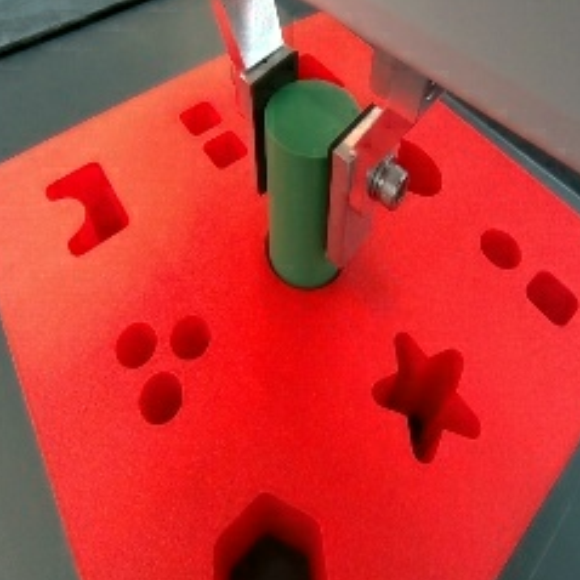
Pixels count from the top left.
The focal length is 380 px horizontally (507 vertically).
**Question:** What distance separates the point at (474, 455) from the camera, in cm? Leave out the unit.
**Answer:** 12.7

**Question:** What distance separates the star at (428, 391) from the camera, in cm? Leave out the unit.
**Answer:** 15.9

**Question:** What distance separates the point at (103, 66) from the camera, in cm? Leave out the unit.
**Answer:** 29.7

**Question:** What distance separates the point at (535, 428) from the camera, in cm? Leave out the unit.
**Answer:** 13.2

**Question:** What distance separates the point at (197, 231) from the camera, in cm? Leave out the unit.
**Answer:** 16.6

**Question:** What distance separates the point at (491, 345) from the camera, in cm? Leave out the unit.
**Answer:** 14.6

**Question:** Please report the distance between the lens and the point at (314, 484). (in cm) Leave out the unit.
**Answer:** 12.1

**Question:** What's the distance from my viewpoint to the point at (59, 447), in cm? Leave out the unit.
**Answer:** 12.2

